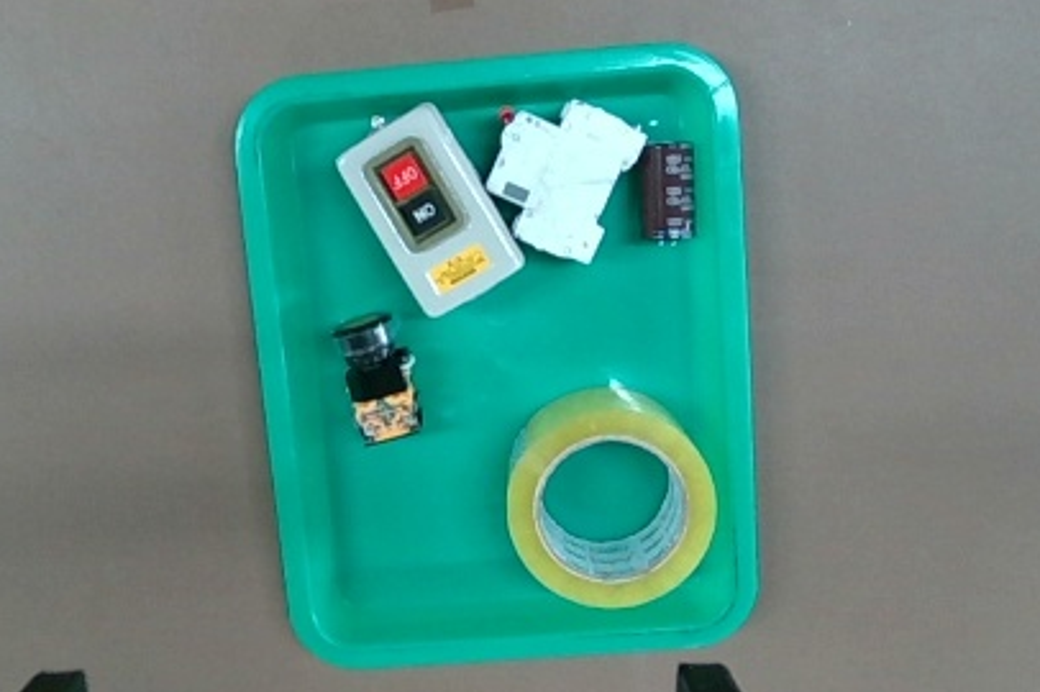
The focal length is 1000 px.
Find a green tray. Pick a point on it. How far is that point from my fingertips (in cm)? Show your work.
Where the fingertips would meet: pixel (389, 685), depth ≈ 16.4 cm
Green tray: pixel (395, 531), depth ≈ 58.0 cm
Forward = object depth − fingertip depth = 58.0 − 16.4 = 41.6 cm
Right of the fingertips ≈ -2.2 cm
Down from the fingertips ≈ 6.7 cm
Distance = √(forward² + right² + down²) = √(41.6² + (-2.2)² + 6.7²) = 42.2 cm
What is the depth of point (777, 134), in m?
0.537
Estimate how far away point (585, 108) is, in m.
0.505
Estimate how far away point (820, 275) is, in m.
0.548
